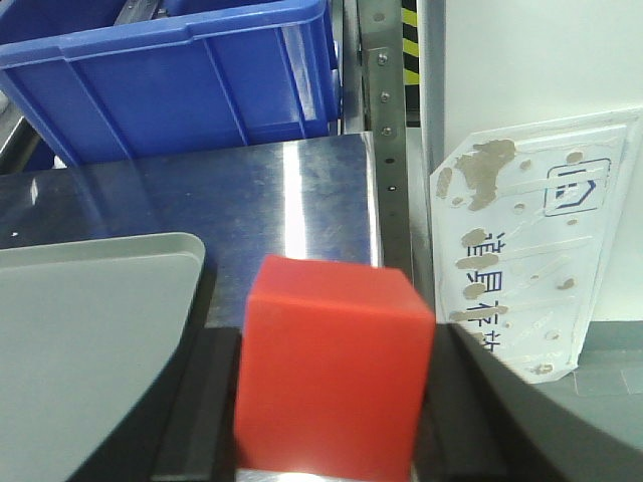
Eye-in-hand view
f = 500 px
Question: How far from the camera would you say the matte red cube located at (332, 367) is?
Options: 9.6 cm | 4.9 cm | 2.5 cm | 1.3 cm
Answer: 9.6 cm

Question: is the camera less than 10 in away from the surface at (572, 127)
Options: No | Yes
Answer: No

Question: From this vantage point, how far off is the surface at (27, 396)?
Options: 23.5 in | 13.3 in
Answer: 13.3 in

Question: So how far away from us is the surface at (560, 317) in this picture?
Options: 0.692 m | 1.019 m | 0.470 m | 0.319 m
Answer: 1.019 m

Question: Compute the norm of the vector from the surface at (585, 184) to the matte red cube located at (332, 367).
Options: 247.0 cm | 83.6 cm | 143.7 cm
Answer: 83.6 cm

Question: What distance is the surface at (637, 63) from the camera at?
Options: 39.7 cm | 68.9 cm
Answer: 68.9 cm

